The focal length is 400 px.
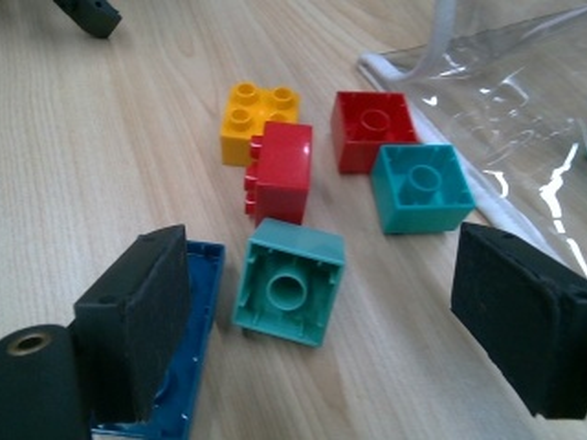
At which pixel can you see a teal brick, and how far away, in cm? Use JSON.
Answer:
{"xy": [420, 187], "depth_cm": 15.7}

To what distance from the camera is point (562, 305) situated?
69mm

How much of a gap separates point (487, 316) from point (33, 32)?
10.20 inches

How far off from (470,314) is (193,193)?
11.9cm

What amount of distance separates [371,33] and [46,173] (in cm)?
19.5

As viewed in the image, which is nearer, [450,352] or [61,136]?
[450,352]

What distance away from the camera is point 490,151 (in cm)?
20.0

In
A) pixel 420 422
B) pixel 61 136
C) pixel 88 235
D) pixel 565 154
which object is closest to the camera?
pixel 420 422

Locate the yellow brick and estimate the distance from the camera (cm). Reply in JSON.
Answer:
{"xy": [254, 116], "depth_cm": 17.2}

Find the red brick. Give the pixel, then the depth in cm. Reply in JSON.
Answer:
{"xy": [281, 171], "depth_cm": 14.3}

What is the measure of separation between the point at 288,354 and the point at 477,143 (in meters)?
0.141

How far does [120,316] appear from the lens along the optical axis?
0.209 feet

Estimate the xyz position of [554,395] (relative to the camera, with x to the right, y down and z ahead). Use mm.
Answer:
(47, 31, 72)

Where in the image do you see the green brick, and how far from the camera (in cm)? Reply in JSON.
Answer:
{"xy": [290, 281], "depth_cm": 13.9}

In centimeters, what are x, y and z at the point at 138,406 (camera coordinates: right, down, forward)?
(-2.7, 3.2, 6.8)

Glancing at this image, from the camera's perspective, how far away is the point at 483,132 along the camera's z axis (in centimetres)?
20.6

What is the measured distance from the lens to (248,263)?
0.129 metres

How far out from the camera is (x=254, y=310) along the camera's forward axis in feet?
0.456

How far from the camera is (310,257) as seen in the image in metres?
0.127

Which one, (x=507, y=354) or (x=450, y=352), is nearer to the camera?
(x=507, y=354)

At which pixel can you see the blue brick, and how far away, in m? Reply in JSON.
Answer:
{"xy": [191, 365], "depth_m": 0.126}

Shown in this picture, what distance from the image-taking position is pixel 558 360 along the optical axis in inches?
2.74
